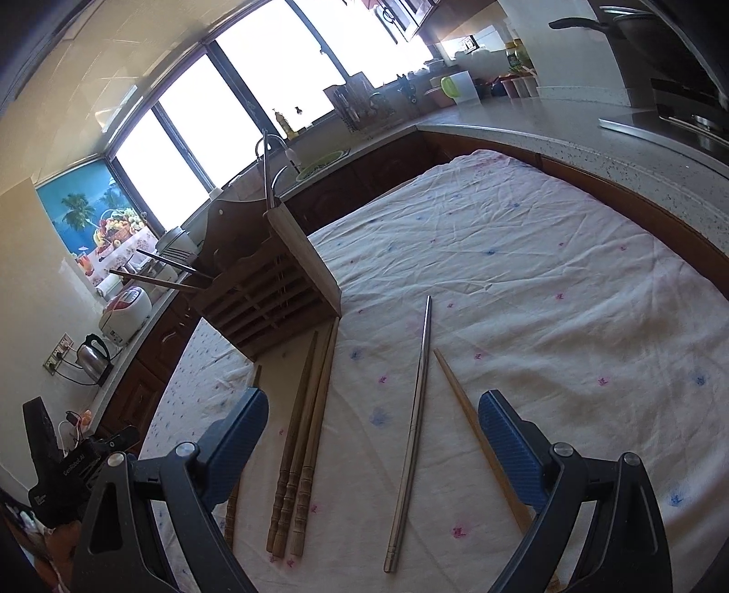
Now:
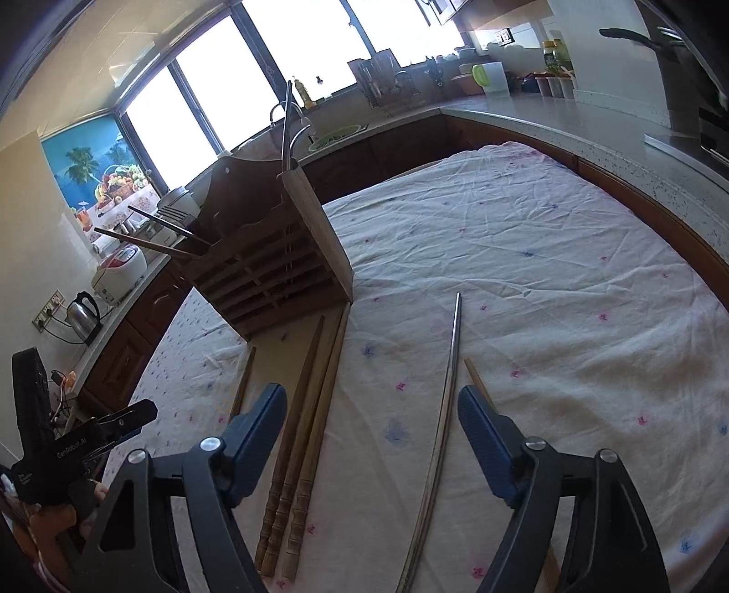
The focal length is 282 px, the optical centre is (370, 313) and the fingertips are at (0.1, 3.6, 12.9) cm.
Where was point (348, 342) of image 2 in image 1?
[338, 350]
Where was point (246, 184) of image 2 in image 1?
[238, 222]
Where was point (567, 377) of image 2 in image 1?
[525, 353]
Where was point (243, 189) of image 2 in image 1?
[236, 227]
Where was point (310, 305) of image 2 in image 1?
[305, 323]
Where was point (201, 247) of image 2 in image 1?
[204, 281]
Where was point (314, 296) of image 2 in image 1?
[307, 315]
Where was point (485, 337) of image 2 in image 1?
[452, 329]
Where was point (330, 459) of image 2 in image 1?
[327, 447]
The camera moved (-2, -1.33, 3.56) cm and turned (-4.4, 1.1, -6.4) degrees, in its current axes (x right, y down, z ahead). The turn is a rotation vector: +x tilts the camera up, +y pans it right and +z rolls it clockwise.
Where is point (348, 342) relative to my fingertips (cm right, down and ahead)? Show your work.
In image 1: (338, 350)
Lens distortion: too large to triangulate
Depth by eye ≈ 23.5 cm
Right of the camera = (x - centre x) * depth / focal length = (348 - 370) * 23.5 / 282 = -1.8 cm
Down from the camera = (y - centre y) * depth / focal length = (342 - 313) * 23.5 / 282 = 2.4 cm
Offset = (right, down, depth) - fingertips = (-1.8, 2.4, 23.5) - (0.1, 3.6, 12.9) = (-1.9, -1.2, 10.6) cm
Would closing now pinch that exact spot? no
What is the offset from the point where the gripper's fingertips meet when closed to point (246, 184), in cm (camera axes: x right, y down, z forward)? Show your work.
In image 1: (238, 222)
Lens distortion: too large to triangulate
Depth by eye ≈ 24.3 cm
Right of the camera ≈ -12.6 cm
Down from the camera ≈ -13.1 cm
Offset = (right, down, depth) - fingertips = (-12.6, -13.1, 24.3) - (0.1, 3.6, 12.9) = (-12.7, -16.7, 11.4) cm
Would closing now pinch that exact spot? no
